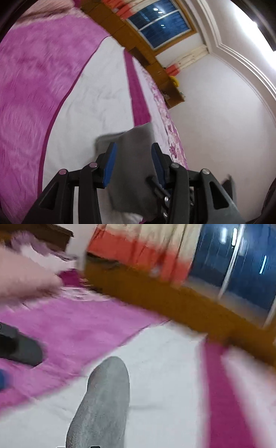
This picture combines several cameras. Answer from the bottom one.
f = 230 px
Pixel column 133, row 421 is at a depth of 0.393 m.
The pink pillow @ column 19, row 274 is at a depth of 0.815 m.
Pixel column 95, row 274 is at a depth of 2.565 m.
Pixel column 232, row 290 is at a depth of 2.801 m.
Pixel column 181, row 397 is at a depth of 0.572 m.
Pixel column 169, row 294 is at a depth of 2.423 m.
